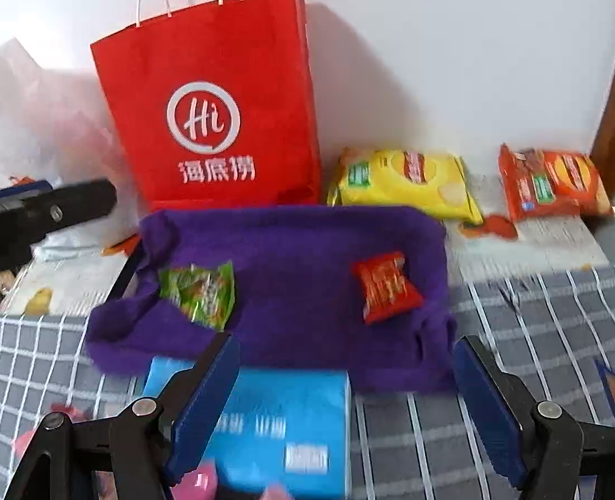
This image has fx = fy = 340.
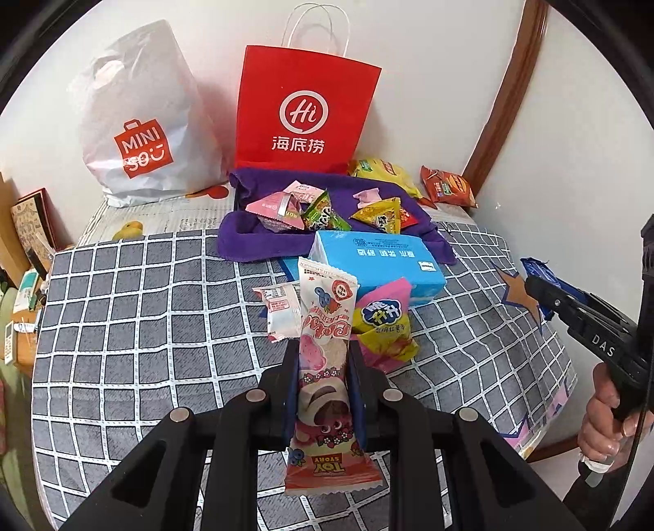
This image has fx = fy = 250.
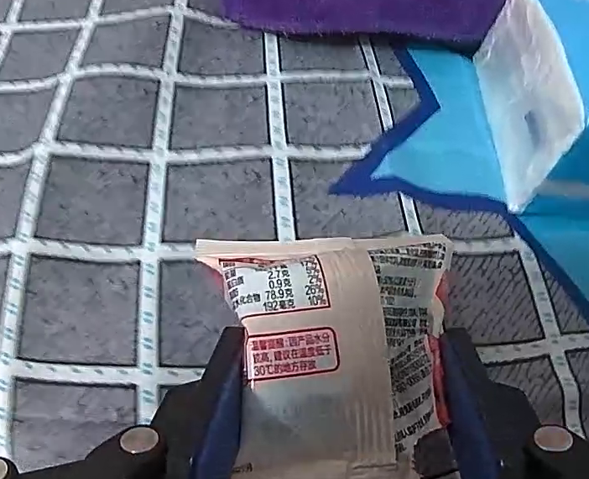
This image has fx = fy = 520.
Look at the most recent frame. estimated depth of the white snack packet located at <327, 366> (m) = 0.10
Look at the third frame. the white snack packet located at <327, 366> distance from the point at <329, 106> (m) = 0.12
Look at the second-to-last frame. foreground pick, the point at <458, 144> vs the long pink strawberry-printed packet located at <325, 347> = long pink strawberry-printed packet located at <325, 347>
